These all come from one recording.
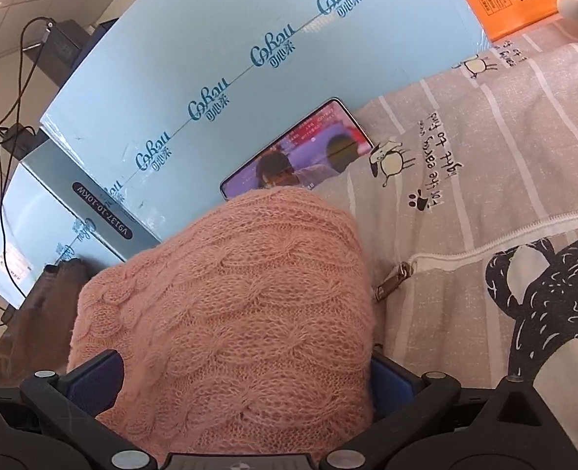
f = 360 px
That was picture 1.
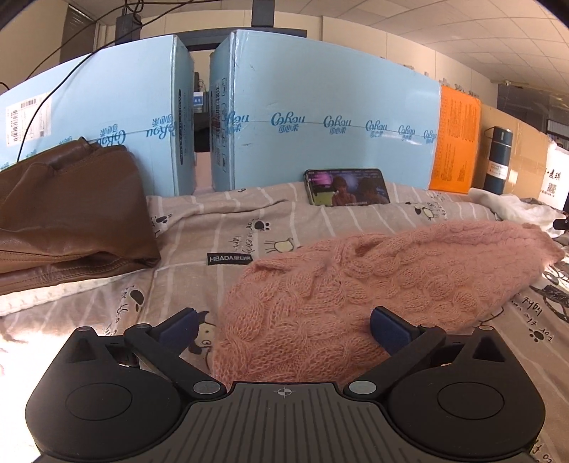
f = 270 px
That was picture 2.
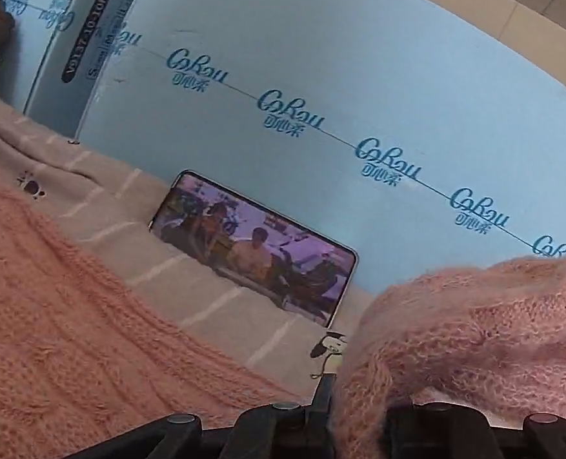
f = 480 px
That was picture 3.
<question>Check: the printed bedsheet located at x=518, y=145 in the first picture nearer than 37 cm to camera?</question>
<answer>Yes</answer>
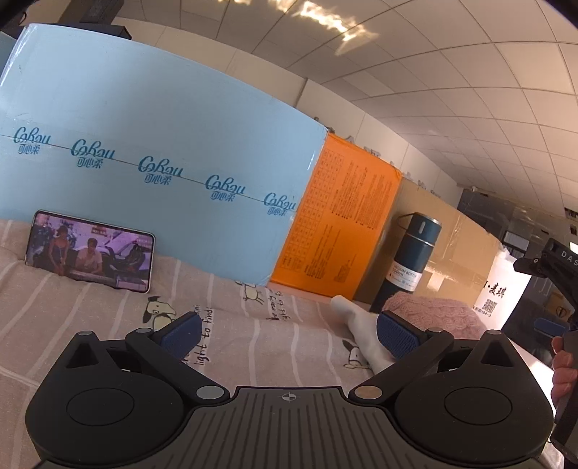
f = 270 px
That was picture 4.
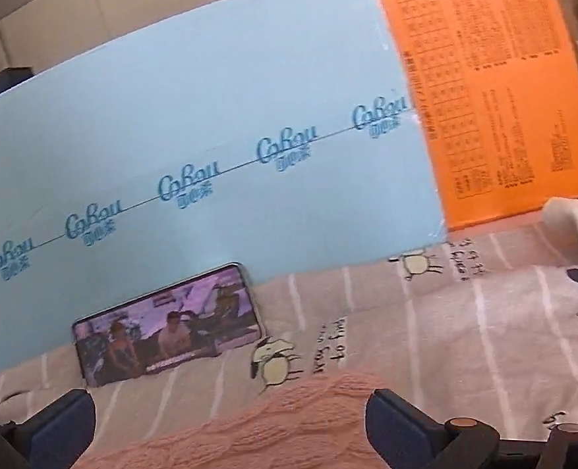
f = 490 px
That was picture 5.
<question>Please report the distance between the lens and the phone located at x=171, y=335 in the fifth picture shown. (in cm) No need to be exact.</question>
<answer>39 cm</answer>
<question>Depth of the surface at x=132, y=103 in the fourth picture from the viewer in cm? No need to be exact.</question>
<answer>23 cm</answer>
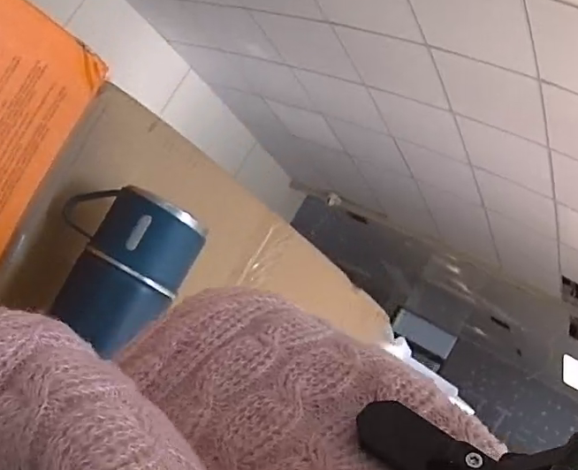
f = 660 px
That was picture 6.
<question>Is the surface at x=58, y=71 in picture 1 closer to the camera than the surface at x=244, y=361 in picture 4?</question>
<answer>No</answer>
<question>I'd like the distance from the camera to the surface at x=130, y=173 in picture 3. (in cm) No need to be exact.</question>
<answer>38 cm</answer>
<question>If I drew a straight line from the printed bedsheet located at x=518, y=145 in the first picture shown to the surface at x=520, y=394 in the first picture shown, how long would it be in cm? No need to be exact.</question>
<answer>18 cm</answer>
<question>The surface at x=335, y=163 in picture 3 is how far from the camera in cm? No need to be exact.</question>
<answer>38 cm</answer>
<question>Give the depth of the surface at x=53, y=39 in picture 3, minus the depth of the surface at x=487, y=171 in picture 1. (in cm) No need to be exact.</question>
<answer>21 cm</answer>
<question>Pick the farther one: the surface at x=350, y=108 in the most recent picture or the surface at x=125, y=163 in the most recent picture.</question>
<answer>The surface at x=350, y=108 in the most recent picture</answer>
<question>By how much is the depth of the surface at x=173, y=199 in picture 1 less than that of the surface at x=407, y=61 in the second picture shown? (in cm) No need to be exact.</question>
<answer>307 cm</answer>
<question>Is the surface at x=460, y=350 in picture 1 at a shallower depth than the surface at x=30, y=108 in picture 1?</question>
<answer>Yes</answer>
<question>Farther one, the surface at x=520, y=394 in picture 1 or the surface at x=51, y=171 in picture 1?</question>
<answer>The surface at x=51, y=171 in picture 1</answer>
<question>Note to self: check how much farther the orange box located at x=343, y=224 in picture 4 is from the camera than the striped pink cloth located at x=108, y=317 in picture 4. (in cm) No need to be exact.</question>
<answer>29 cm</answer>
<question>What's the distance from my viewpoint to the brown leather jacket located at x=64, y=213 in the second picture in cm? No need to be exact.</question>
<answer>18 cm</answer>
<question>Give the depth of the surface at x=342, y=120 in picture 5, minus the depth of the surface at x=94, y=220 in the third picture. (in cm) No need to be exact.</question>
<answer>8 cm</answer>
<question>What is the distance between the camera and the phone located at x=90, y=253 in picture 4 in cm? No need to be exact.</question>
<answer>24 cm</answer>
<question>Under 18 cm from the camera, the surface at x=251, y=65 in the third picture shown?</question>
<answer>No</answer>
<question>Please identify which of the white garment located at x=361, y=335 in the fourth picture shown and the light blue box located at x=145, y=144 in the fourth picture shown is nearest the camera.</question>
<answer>The light blue box</answer>
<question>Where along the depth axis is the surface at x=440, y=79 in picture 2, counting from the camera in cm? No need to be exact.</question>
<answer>370 cm</answer>
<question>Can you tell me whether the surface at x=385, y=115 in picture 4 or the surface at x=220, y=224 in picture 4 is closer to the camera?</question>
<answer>The surface at x=220, y=224 in picture 4</answer>
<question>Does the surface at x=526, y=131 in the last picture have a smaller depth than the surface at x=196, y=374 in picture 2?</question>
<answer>No</answer>
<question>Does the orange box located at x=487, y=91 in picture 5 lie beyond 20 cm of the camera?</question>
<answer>Yes</answer>
